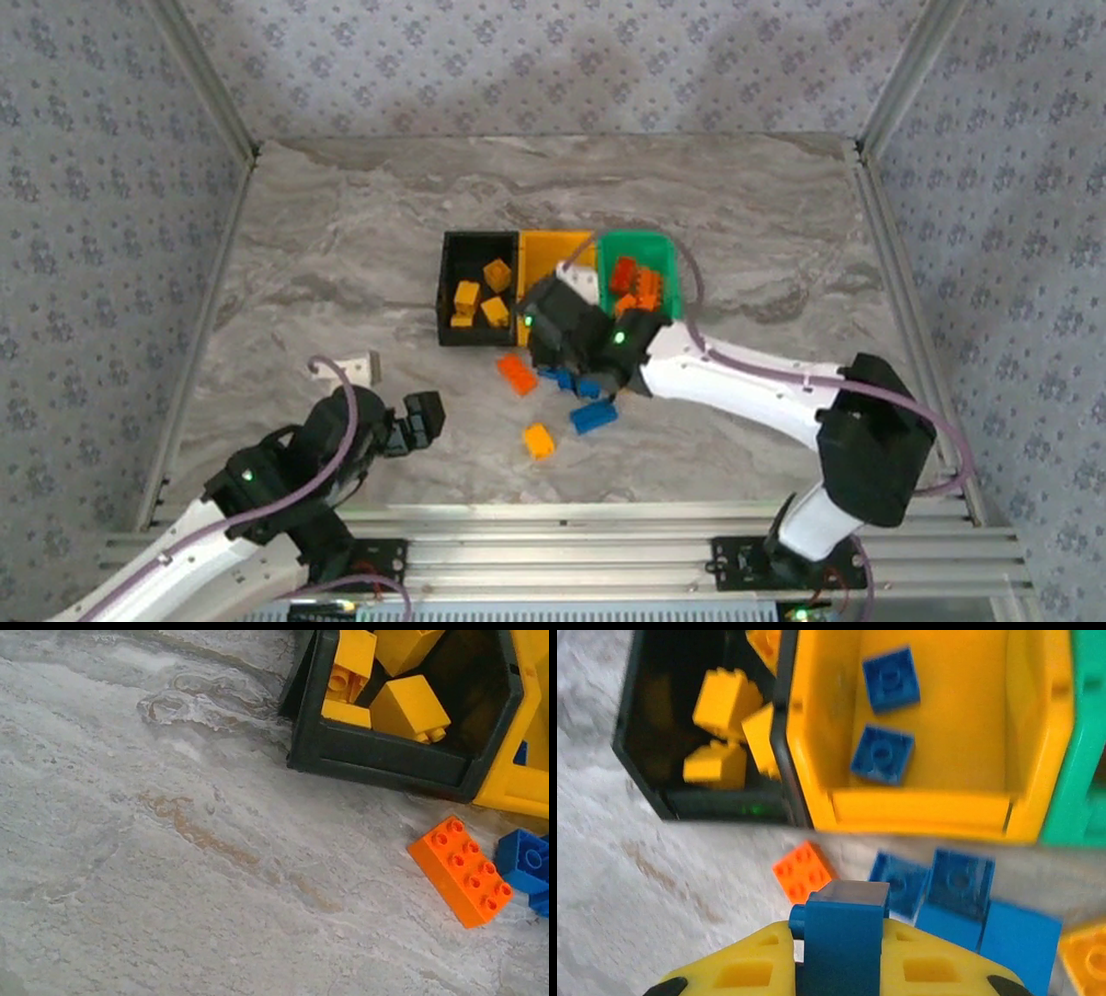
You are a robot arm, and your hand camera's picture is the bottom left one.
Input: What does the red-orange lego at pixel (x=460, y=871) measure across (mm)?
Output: Roughly 36 mm.
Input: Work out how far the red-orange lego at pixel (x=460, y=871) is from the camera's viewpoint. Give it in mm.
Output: Roughly 257 mm.
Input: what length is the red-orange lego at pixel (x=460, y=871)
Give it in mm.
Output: Roughly 63 mm.
